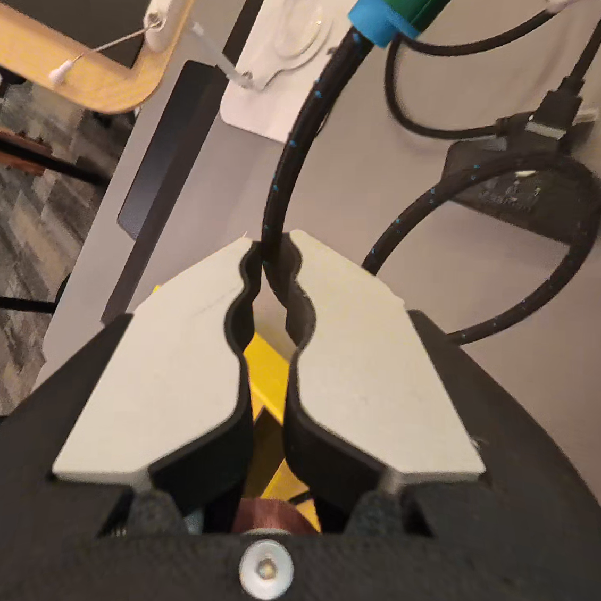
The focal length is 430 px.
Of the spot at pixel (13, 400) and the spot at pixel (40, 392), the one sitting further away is the spot at pixel (13, 400).
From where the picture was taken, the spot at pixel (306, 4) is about 433 mm away.
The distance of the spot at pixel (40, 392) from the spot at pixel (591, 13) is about 390 mm.
